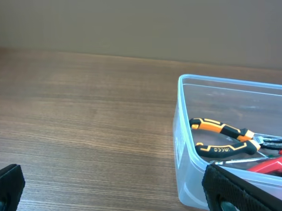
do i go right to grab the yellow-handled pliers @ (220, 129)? yes
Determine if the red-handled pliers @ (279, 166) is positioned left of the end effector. no
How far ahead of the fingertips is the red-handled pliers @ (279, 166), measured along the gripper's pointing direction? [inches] ~5 in
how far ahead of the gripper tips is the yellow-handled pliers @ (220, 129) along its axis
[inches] ~8 in
